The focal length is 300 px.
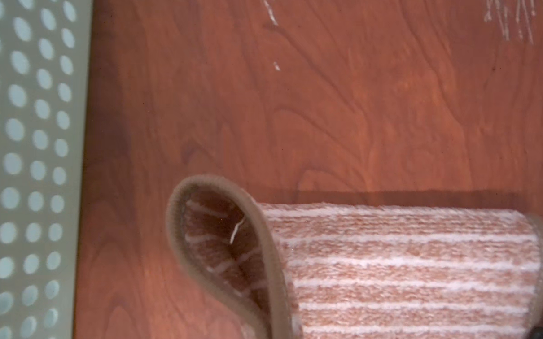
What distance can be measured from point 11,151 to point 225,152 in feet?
0.34

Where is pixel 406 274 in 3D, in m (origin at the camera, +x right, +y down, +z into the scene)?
(0.079, 0.058, 0.167)

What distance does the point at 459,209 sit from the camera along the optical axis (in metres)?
0.17

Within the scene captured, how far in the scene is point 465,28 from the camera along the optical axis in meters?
0.20

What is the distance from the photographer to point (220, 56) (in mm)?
208

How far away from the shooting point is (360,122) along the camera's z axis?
19.6 cm

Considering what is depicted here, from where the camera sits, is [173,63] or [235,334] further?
[173,63]

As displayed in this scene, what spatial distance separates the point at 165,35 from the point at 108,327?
0.588ft

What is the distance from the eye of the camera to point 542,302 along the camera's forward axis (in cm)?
16.2

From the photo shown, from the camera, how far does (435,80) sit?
0.20m

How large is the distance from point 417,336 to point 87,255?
0.21 meters

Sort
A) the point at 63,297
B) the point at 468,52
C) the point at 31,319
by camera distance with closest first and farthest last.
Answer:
the point at 31,319, the point at 63,297, the point at 468,52

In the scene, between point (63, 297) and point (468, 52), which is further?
point (468, 52)

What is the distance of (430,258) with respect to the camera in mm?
166

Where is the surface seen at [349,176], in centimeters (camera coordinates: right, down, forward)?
(4.9, 0.5, 19.0)

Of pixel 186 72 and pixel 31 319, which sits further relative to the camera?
pixel 186 72

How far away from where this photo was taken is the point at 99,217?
195mm

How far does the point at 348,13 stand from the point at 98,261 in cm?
21.9

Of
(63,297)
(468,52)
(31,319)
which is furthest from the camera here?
(468,52)

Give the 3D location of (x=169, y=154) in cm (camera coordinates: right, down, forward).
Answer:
(-6.5, -0.7, 19.9)

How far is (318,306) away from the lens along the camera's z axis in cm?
17.1

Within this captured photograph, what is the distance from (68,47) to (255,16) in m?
0.11

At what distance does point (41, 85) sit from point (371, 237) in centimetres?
19.4
